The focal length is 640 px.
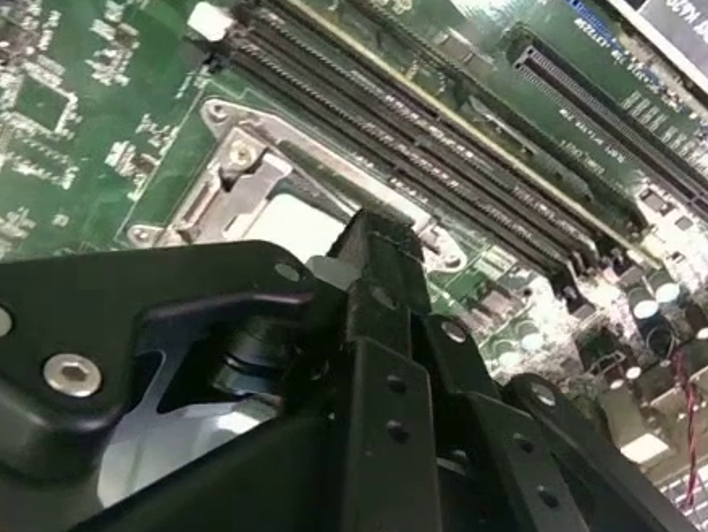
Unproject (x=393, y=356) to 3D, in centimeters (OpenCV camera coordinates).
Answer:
(0.6, 1.4, 10.2)

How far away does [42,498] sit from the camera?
0.068 m

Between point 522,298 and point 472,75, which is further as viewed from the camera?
point 522,298

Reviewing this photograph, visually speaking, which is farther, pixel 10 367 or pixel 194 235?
pixel 194 235

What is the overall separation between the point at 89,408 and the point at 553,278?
18.8 cm

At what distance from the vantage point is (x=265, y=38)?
181 mm

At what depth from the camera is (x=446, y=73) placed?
0.189 m

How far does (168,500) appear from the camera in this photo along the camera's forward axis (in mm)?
67

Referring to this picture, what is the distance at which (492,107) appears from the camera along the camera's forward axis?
0.196m

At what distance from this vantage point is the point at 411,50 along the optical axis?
18.4 cm

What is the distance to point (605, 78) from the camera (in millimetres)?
190

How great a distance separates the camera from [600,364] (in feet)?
0.825

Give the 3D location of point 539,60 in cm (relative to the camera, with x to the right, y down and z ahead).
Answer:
(5.0, -5.6, 17.7)

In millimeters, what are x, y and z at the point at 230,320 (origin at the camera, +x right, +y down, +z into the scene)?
(-20, 9, 104)

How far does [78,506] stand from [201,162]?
153mm

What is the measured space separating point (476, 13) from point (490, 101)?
0.087 ft

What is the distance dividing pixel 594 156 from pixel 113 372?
0.174m

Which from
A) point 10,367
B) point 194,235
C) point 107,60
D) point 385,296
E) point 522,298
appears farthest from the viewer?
point 522,298

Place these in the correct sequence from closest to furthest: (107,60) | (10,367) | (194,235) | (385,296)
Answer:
1. (10,367)
2. (385,296)
3. (107,60)
4. (194,235)

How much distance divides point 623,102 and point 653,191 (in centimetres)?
3.5

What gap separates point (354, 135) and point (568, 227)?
3.17 inches

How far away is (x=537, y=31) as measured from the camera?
0.182 meters

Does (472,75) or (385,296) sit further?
(472,75)
